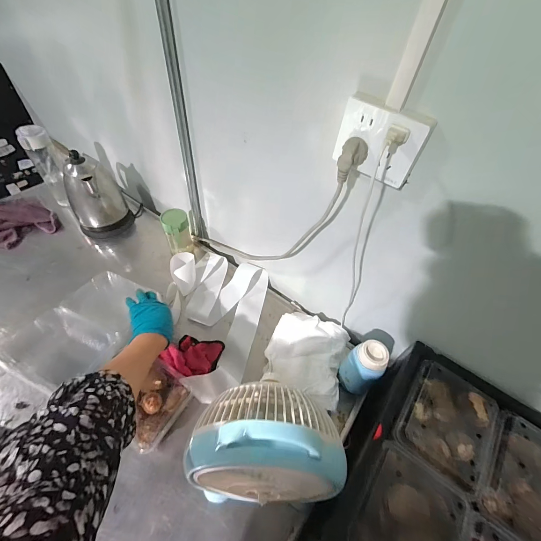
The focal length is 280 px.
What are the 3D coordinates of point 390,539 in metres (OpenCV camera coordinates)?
(0.160, 0.359, 0.368)

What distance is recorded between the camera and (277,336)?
64.3cm

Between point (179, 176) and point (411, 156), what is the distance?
54.9 centimetres

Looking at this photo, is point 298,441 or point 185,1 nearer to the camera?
point 298,441

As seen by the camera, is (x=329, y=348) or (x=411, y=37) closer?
(x=411, y=37)

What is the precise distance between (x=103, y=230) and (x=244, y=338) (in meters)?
0.58

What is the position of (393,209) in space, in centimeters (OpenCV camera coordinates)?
(18.8, -9.2, 42.0)

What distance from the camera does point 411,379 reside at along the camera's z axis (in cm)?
48.9

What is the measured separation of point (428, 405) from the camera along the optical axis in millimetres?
466

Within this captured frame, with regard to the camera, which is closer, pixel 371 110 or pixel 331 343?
pixel 371 110

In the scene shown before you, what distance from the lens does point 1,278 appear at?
73.3 cm

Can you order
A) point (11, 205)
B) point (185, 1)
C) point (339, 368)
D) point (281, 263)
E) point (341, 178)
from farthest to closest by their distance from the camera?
1. point (11, 205)
2. point (281, 263)
3. point (339, 368)
4. point (185, 1)
5. point (341, 178)

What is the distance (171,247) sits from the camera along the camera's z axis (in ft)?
2.60

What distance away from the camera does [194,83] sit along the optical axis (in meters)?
0.53

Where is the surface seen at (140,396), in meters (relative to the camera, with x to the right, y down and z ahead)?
(-0.241, 0.233, 0.512)

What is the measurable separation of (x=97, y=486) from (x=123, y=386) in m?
0.12

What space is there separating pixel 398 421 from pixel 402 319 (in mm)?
194

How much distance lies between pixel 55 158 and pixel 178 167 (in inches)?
17.03

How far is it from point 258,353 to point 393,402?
0.29m

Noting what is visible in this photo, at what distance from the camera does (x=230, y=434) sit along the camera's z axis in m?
0.31

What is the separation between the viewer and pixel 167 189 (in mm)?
816

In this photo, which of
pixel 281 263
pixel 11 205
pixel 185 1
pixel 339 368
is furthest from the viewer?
pixel 11 205

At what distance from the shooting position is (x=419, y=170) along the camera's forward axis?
0.37 meters
